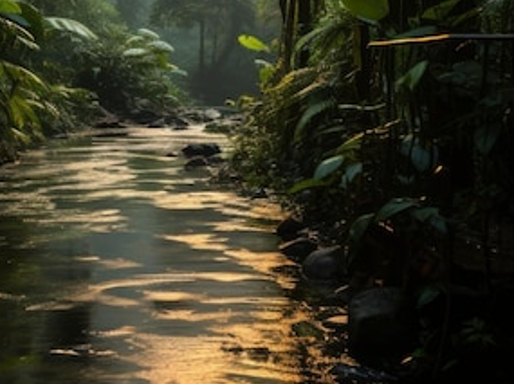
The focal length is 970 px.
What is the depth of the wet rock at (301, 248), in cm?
684.8
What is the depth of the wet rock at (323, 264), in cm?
615.2
